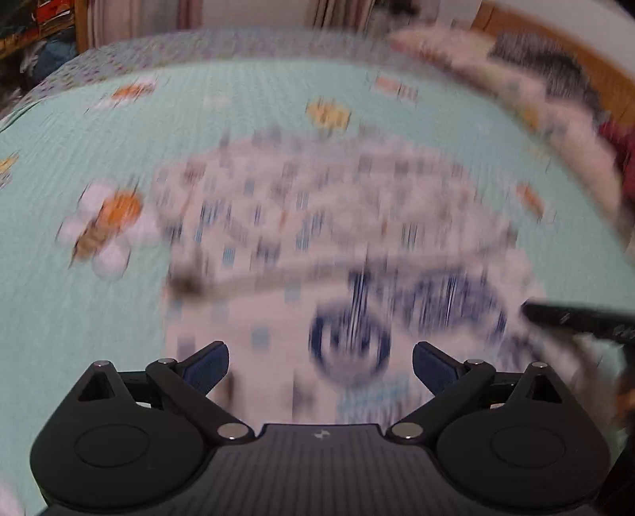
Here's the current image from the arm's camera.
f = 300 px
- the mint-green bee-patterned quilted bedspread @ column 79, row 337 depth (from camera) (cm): 16
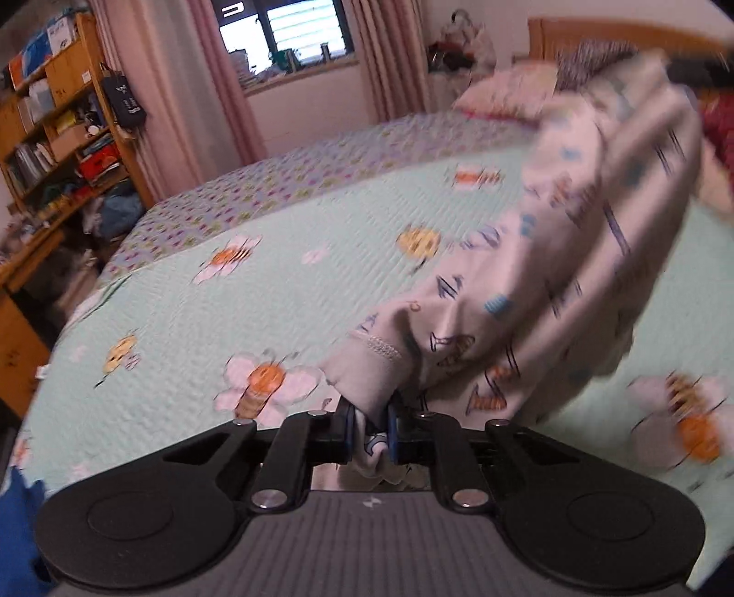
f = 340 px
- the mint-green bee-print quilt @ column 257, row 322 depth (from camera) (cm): 49
